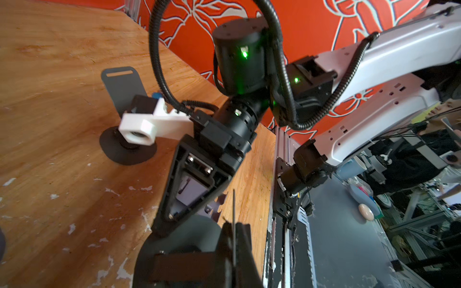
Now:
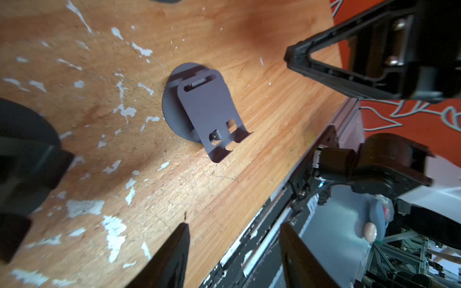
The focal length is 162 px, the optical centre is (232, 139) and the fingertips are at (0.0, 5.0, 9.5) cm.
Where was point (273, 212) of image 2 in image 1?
[277, 240]
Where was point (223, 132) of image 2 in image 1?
[212, 204]
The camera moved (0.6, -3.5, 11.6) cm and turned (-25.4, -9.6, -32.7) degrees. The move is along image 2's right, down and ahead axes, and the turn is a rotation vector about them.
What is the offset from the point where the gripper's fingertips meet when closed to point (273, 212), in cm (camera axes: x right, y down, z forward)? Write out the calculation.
Match in image 1: (277, 240)
Lens distortion: small
Without the rotation = (277, 240) rotated by (25.4, 9.6, 32.7) degrees = (260, 176)
Parallax in y = 176 - 212 = -36 px
Pixels from centre = 176 - 139 = 37 px
Depth = (focal length · move down - pixels from centre · move ahead) / parallax = (162 · (-3.5) - 37 · 11.6) / (-36) = (-567 - 429.2) / (-36) = -996.2 / (-36) = 27.7 cm
Right of the camera ≈ 7.0 cm
Down from the camera ≈ 11.8 cm
From the fingertips = (right, down, depth) - fingertips = (7.0, 11.8, 27.7) - (0.0, 5.0, 9.5) = (7.0, 6.8, 18.2) cm
Between the fingers? no
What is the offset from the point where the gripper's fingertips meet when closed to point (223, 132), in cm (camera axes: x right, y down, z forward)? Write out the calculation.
Match in image 1: (212, 204)
Lens distortion: small, but non-square pixels can throw off triangulation
Depth ≈ 18.4 cm
Right of the camera = (x - centre x) · depth / focal length = (223 - 232) · 18.4 / 162 = -1.0 cm
Down from the camera = (y - centre y) · depth / focal length = (132 - 139) · 18.4 / 162 = -0.8 cm
From the fingertips = (right, down, depth) - fingertips = (-1.0, -0.8, 18.4) - (0.0, 5.0, 9.5) = (-1.0, -5.8, 8.9) cm
Between the fingers? no
